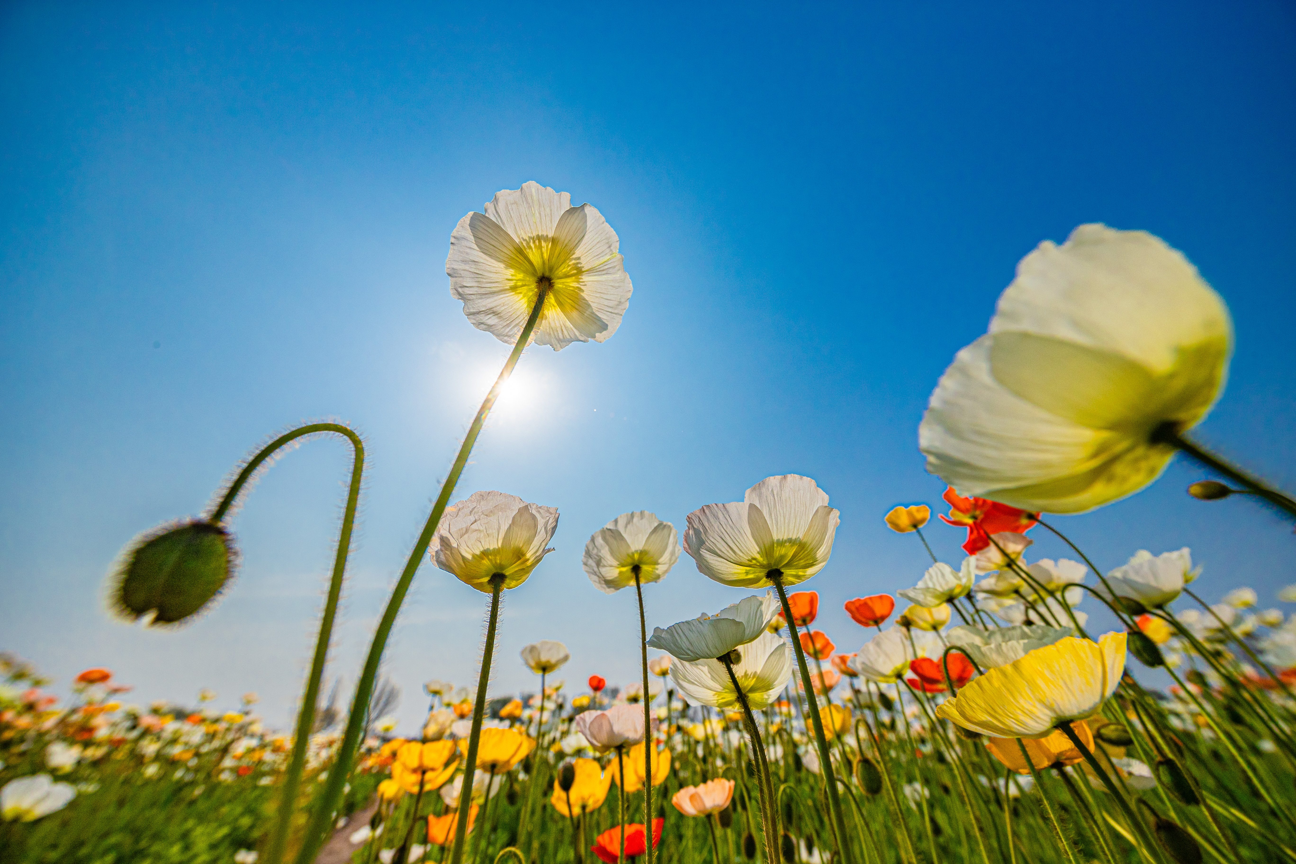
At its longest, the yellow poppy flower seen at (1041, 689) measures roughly 0.069 metres.
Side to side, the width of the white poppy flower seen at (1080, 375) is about 0.075 metres.
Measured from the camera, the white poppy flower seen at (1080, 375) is 0.141 metres away.
